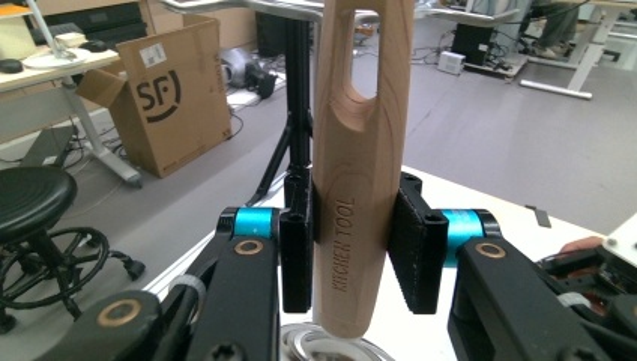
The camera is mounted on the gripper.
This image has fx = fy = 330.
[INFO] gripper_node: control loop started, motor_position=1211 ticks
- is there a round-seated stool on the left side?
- Yes, a black one.
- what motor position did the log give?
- The log gave a motor position of 1211 ticks.
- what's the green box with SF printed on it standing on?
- The SF box is brown cardboard, not green, and it's standing on the floor.
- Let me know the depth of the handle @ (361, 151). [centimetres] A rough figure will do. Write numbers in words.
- Eight centimetres
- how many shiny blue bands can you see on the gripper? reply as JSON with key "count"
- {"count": 2}
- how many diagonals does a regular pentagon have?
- Five diagonals.
